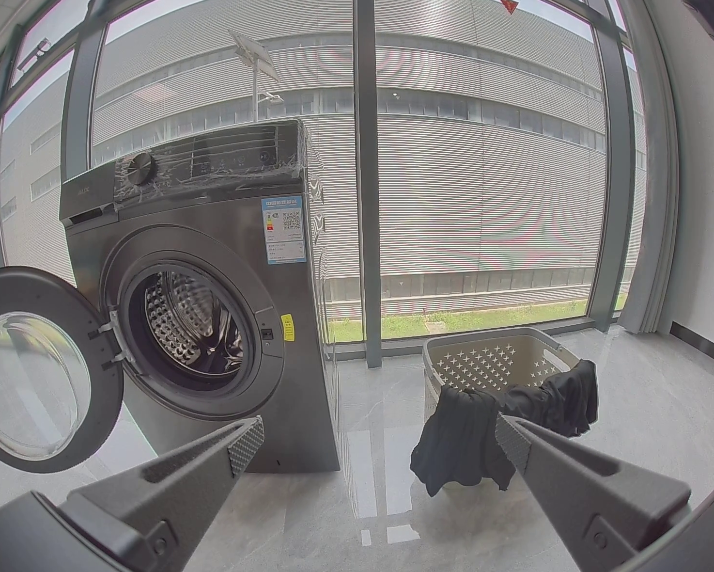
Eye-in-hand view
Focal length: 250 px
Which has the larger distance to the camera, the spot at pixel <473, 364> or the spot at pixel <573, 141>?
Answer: spot at pixel <573, 141>
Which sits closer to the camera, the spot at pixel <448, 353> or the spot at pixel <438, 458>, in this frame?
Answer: spot at pixel <438, 458>
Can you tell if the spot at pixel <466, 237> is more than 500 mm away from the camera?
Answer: Yes.
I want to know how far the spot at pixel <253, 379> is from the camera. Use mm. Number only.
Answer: 492
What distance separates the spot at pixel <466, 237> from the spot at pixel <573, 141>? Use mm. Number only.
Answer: 854
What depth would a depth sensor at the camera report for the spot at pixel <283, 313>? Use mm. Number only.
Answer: 445
